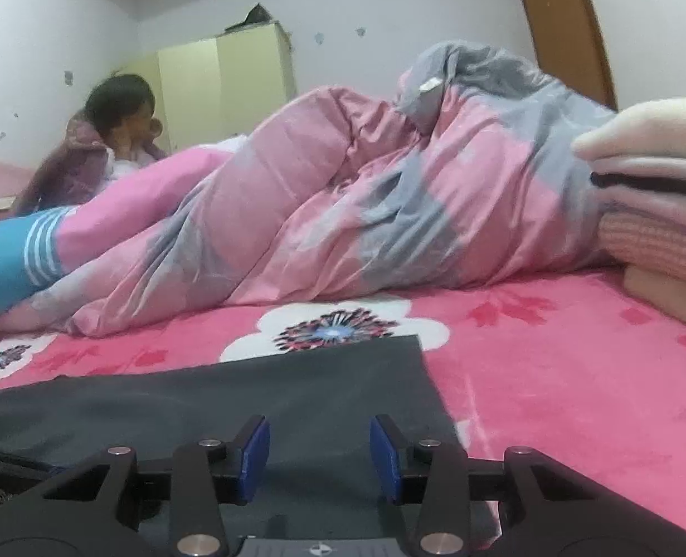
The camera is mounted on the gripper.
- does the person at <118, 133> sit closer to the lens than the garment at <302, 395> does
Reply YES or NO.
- NO
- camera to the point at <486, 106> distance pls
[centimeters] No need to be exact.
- about 61 cm
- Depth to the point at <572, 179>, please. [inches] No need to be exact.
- about 20 in
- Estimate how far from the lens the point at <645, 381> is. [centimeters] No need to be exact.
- about 24 cm
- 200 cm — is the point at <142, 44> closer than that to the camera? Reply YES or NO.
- NO
